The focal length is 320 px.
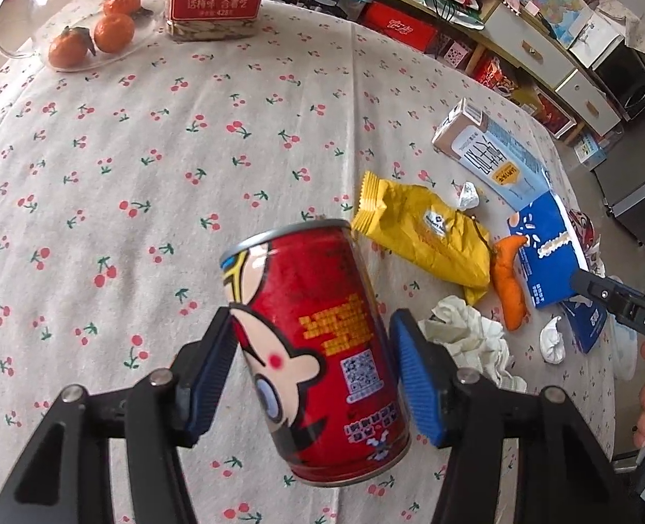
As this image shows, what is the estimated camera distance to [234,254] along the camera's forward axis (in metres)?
0.095

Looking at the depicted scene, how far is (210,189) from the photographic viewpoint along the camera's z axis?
0.587ft

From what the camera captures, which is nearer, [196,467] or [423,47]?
[196,467]

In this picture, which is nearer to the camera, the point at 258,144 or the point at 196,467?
the point at 196,467

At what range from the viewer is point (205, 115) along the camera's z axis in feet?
0.643

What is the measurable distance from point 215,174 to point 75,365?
0.140 meters

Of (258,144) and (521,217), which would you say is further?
(521,217)

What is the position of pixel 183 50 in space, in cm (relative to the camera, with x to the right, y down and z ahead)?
(-12.0, -18.1, 21.1)

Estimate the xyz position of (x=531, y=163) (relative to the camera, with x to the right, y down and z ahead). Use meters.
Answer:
(0.196, -0.087, 0.239)

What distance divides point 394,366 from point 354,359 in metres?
0.020

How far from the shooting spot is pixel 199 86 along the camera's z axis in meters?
0.203

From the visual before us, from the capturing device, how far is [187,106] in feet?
0.636

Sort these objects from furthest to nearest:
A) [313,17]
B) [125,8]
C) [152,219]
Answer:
[313,17] > [125,8] > [152,219]

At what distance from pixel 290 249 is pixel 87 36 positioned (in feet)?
0.879

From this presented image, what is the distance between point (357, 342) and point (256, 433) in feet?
0.300

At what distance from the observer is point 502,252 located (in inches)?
8.66

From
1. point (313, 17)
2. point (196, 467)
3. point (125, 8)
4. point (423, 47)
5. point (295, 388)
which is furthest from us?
point (423, 47)

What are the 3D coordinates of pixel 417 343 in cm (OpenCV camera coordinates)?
(2.9, 2.6, 9.4)

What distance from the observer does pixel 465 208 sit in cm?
22.9

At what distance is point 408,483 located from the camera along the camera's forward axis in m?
0.156

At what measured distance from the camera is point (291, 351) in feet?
0.286

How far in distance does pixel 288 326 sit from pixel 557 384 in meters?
0.288

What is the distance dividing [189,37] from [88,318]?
248 millimetres
